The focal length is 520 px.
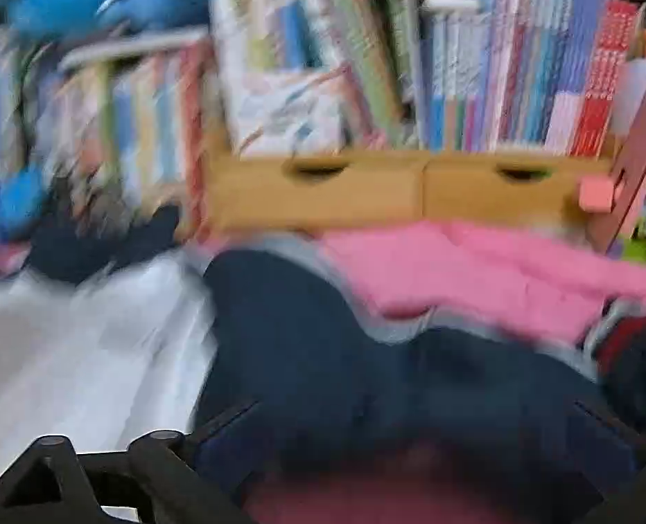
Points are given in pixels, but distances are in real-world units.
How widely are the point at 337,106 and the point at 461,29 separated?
0.166m

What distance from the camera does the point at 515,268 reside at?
470 millimetres

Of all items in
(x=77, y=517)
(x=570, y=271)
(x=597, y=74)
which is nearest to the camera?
(x=77, y=517)

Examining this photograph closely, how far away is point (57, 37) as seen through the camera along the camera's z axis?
55.0cm

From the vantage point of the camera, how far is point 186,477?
0.256ft

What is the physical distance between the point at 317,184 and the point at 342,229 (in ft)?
0.193

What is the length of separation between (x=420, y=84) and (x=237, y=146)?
0.741ft

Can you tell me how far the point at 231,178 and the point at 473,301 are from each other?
31.4cm

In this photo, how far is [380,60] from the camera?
1.942 feet

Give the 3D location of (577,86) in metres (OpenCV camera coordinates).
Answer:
(0.301, -0.221, 0.549)

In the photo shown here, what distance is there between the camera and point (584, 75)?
0.542 meters

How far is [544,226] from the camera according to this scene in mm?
558

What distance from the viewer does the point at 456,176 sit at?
1.833ft

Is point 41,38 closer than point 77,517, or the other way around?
point 77,517

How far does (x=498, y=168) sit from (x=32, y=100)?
592 millimetres

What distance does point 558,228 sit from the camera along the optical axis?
0.553m

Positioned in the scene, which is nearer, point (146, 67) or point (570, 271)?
point (570, 271)

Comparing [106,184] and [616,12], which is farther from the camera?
[106,184]

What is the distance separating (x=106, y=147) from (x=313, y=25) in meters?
0.298

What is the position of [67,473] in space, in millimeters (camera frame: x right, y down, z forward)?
(-45, 35, 75)

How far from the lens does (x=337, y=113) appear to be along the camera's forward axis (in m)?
0.562

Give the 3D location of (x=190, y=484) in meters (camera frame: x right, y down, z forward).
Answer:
(-0.023, 0.035, 0.076)

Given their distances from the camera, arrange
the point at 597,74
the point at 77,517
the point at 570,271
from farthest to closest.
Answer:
the point at 597,74 → the point at 570,271 → the point at 77,517
